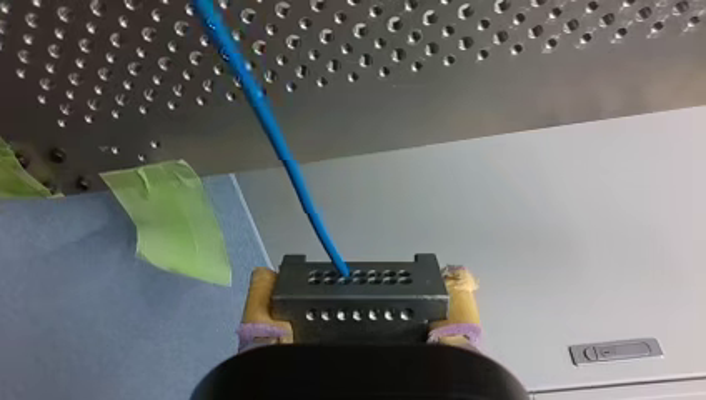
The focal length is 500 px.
The nearer to the camera, of the surface at x=67, y=332 and the surface at x=645, y=77, is the surface at x=645, y=77.
Between the surface at x=600, y=252 and the surface at x=445, y=324, the distance is 47.2 centimeters.
As the crow flies, the surface at x=159, y=72 to the surface at x=67, y=332 is 36.7 centimeters.
The surface at x=127, y=359 lies at roughly 57.3 centimeters from the camera.
Along the camera's viewing axis, the surface at x=600, y=252 is 52.4 centimeters out.
Checking the surface at x=395, y=127 against the surface at x=445, y=324, the farther from the camera turns out to be the surface at x=395, y=127.
The surface at x=159, y=72 has a depth from the camera of 31.1 centimeters.
